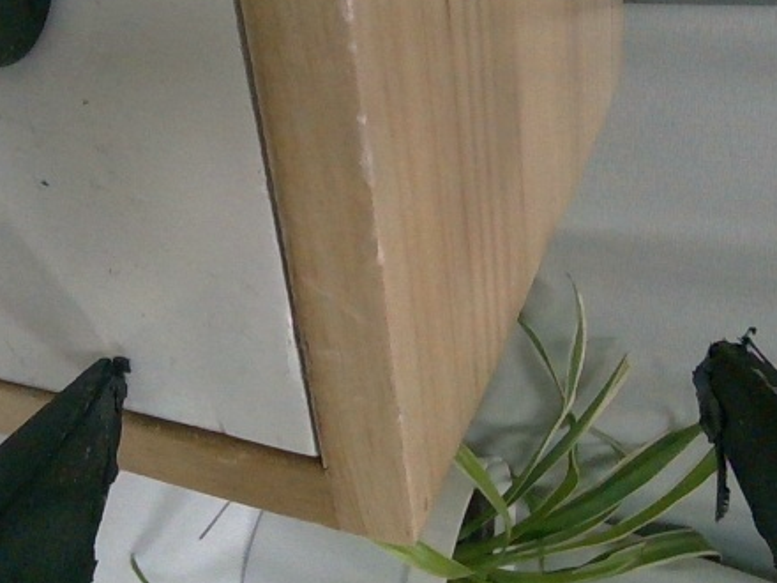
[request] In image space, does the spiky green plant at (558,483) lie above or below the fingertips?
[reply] The spiky green plant at (558,483) appears below the fingertips in the picture.
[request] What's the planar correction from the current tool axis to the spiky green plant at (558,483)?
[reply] Aligning the claw with the spiky green plant at (558,483) in the gripper frame takes 14.0cm to the right and 31.1cm down.
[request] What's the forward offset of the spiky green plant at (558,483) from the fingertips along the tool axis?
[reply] Counting only the direction the gripper points, the spiky green plant at (558,483) is ahead of the jaw tips by 22.7cm.
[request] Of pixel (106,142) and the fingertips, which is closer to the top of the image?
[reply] Pixel (106,142) is closer to the top edge than the fingertips.
